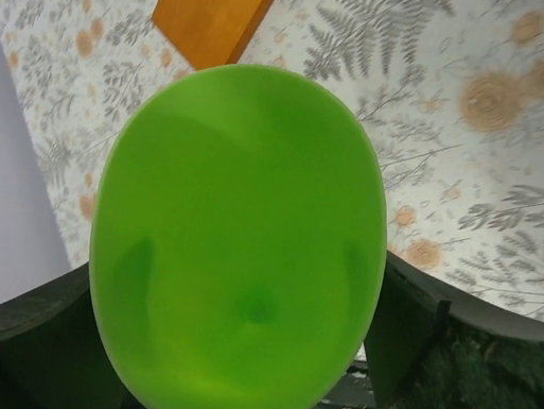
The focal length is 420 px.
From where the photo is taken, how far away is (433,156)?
360 mm

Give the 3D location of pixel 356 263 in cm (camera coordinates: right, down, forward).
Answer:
(2.0, 1.4, 10.0)

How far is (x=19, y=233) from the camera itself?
76.7 cm

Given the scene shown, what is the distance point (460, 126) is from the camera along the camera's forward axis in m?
0.342

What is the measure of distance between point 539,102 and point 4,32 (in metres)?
0.807

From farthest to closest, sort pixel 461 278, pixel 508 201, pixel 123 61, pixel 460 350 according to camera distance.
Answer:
pixel 123 61
pixel 461 278
pixel 508 201
pixel 460 350

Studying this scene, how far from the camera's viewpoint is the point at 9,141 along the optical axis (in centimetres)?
76.7

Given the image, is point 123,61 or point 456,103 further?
point 123,61

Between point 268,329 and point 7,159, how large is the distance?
834 millimetres

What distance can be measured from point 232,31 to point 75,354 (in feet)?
1.271

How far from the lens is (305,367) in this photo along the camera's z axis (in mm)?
96

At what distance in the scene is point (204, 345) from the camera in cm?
10.8

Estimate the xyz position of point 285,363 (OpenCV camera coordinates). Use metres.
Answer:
(0.003, 0.038, 0.100)

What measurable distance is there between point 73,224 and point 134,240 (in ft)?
2.316

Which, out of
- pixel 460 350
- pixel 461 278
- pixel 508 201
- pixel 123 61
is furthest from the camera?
pixel 123 61

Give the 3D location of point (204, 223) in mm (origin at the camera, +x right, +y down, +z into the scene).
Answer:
(-18, 5, 112)

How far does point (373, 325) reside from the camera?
4.91 inches

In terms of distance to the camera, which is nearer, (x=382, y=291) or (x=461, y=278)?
(x=382, y=291)

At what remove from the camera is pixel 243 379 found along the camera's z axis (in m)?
0.101

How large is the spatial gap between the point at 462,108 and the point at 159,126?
30.4cm

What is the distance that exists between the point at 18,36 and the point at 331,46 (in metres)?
0.589

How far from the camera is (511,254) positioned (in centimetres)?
34.6
